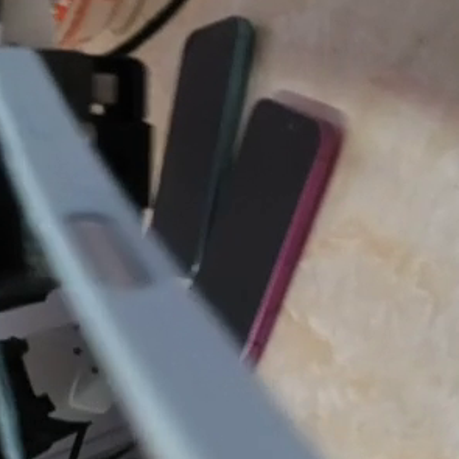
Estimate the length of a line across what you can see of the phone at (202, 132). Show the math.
Physical size ≈ 13.7 cm
Edges: (178, 261), (224, 20)
Size in pixels = √((224 - 178)² + (261 - 20)²) = 245 px
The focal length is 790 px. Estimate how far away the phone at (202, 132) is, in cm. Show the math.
Distance = focal length · physical size / size in pixels = 790 · 13.7 / 245 = 44.2 cm
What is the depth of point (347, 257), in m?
0.33
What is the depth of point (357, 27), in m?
0.35
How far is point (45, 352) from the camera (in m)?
0.60
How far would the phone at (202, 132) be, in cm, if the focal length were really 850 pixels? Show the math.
Distance = focal length · physical size / size in pixels = 850 · 13.7 / 245 = 47.5 cm
